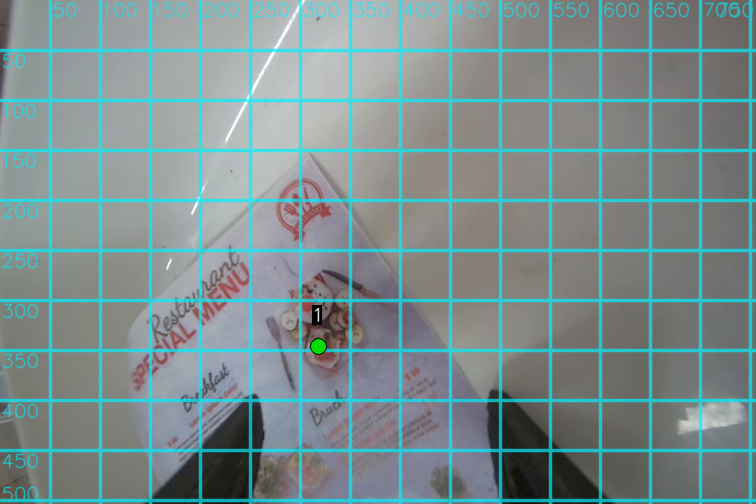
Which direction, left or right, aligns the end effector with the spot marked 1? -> left
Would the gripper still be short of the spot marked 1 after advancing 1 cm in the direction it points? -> yes
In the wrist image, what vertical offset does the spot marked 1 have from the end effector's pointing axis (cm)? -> 0.4 cm up
